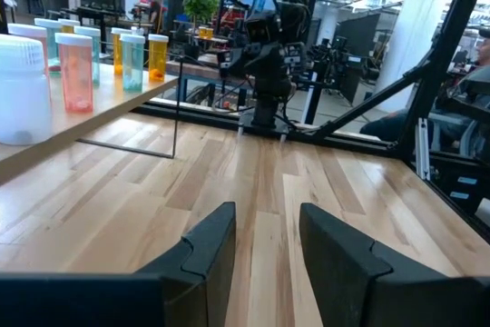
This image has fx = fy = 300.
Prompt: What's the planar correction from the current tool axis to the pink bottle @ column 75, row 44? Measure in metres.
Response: left: 0.145 m / up: 0.067 m

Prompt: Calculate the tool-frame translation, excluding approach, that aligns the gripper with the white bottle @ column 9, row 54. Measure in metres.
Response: left: 0.143 m / up: 0.058 m

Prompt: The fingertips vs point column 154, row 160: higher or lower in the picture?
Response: lower

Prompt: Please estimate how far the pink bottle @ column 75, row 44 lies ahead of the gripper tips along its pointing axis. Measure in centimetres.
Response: about 15.2 cm

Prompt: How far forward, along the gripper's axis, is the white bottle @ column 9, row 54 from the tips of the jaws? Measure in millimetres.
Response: about 77 mm

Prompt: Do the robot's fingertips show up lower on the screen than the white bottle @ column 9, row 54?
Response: yes

